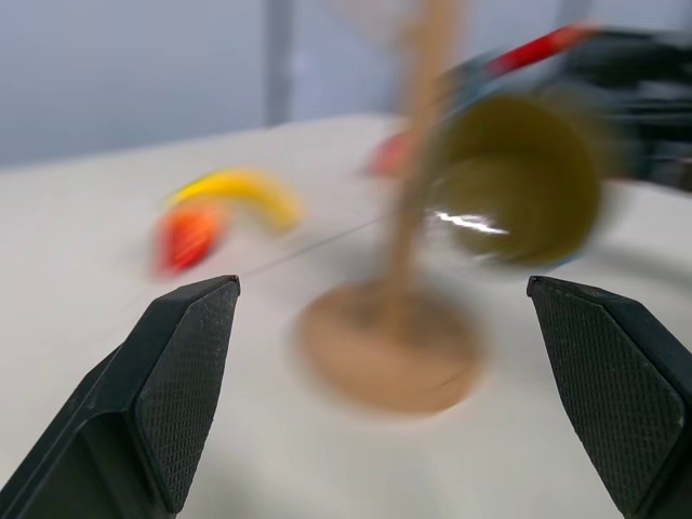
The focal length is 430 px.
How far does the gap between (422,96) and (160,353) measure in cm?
17.8

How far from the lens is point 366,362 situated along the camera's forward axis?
0.263 meters

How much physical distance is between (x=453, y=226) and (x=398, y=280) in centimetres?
5.9

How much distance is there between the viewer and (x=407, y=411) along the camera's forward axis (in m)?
0.245

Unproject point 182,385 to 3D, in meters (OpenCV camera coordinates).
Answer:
(-0.027, 0.020, 0.070)

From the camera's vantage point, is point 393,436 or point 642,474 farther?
point 393,436

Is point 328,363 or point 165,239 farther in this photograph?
point 165,239

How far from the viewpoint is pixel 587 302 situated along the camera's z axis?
0.263ft

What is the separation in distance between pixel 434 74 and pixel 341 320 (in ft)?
0.544

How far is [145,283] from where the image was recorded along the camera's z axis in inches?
13.26

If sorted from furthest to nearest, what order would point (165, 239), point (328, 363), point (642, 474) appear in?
point (165, 239) > point (328, 363) > point (642, 474)

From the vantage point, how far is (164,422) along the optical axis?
0.209 feet

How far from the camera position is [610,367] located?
0.233 feet

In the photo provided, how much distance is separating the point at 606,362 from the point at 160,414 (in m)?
0.073

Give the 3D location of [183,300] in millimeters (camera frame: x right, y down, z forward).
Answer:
(-29, 7, 76)

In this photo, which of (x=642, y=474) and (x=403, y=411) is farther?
(x=403, y=411)

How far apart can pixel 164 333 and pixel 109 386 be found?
11 millimetres

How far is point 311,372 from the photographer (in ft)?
0.868

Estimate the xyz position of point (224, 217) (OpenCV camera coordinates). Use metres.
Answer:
(-0.124, -0.043, 0.438)

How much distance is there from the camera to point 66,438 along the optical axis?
0.053m

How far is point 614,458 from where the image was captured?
69mm

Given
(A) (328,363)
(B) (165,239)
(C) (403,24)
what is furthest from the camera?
(B) (165,239)

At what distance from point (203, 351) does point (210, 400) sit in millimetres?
10
